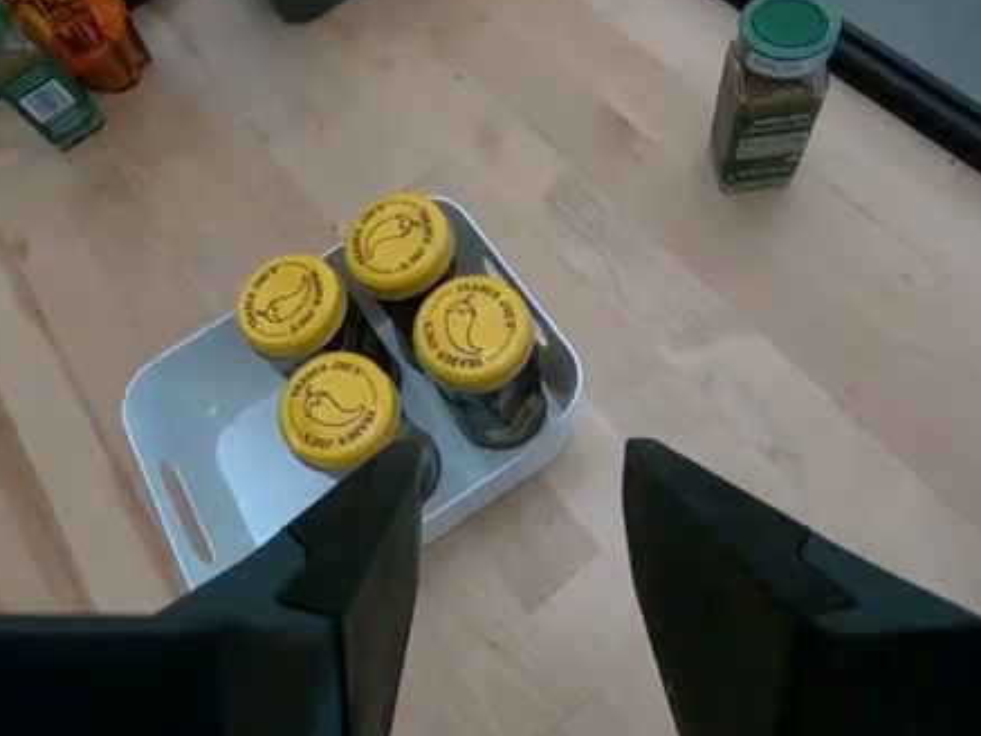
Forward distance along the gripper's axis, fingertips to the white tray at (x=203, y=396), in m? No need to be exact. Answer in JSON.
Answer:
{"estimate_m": 0.26}
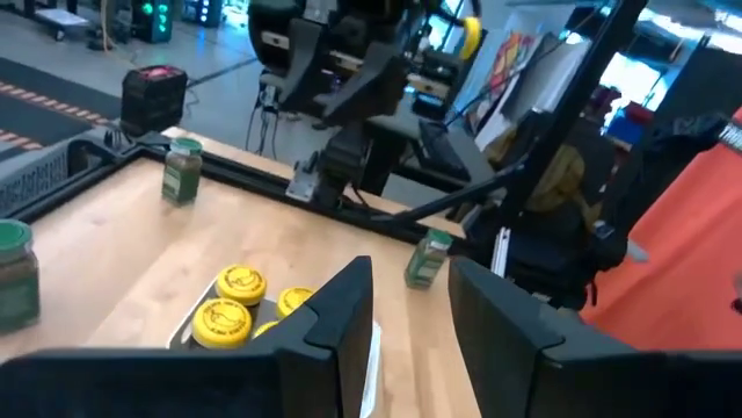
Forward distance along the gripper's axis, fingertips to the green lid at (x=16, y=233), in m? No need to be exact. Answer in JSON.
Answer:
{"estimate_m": 0.21}
